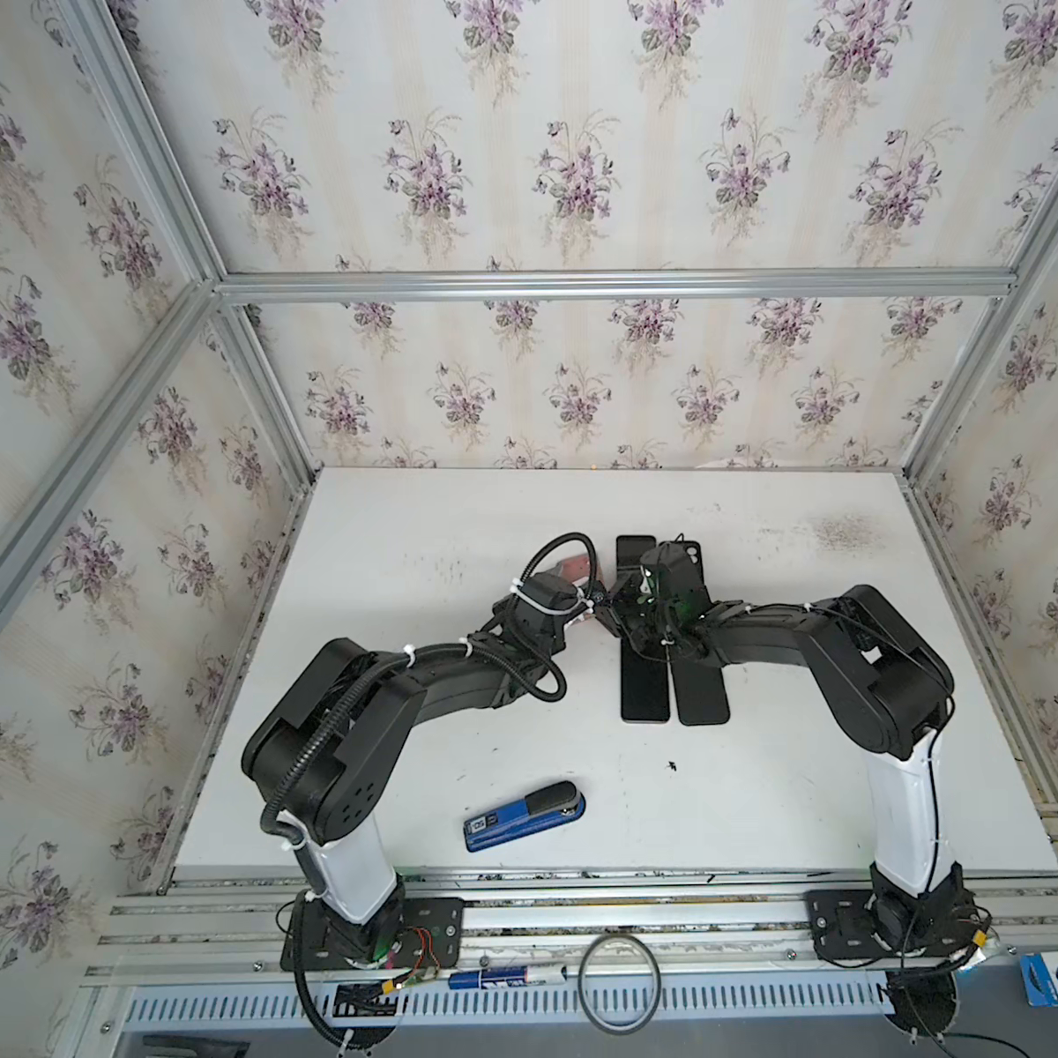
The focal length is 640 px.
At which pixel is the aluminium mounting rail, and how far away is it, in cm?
(694, 920), 75.8 cm
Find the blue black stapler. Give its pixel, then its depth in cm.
(561, 800), 79.1 cm
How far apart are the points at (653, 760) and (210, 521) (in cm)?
73.8
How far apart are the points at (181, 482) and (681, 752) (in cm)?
80.3
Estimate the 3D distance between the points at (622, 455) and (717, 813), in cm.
67.8
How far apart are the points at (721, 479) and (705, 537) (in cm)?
18.6
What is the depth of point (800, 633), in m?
0.573
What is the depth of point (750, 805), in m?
0.845
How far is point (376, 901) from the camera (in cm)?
62.0
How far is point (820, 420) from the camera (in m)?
1.227
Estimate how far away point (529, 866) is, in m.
0.799
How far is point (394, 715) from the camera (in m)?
0.483
